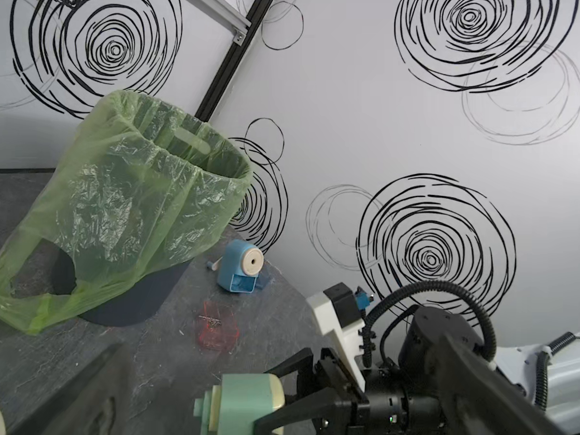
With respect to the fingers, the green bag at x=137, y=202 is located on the left.
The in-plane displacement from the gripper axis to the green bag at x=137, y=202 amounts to 5.7 inches left and 3.4 inches down.
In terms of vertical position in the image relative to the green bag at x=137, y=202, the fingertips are further down.
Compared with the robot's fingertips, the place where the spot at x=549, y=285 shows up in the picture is higher.
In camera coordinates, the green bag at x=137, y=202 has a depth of 12.9 inches.
